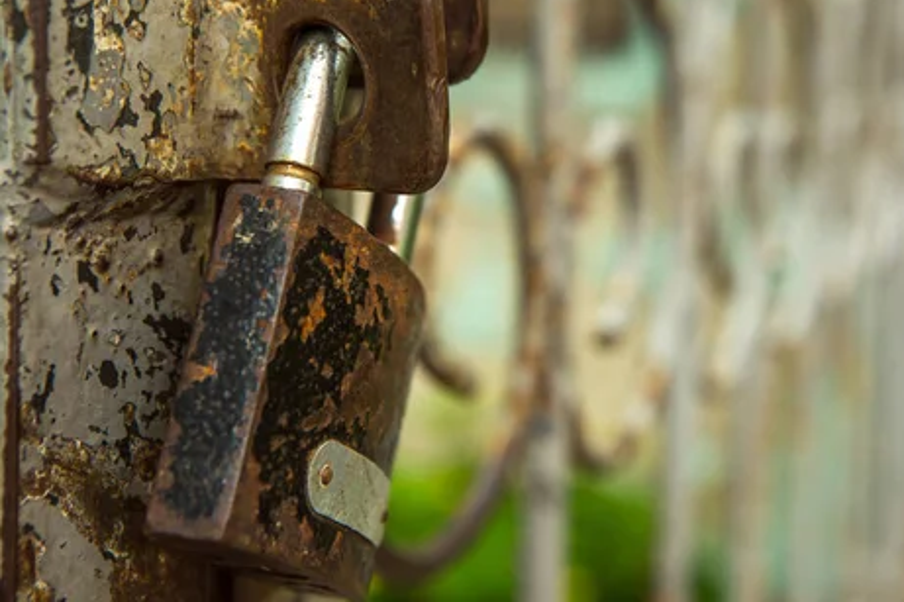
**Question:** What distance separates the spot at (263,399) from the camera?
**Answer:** 28.5 centimetres

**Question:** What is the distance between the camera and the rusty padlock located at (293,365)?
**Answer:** 28.9 centimetres

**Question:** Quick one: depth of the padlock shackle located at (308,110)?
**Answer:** 30.1 centimetres

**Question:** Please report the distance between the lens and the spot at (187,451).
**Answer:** 28.2 centimetres

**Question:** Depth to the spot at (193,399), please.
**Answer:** 28.5 centimetres

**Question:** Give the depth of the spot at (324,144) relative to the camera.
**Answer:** 30.2 centimetres

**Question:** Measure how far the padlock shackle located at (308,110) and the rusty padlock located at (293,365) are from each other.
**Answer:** 3.9 centimetres

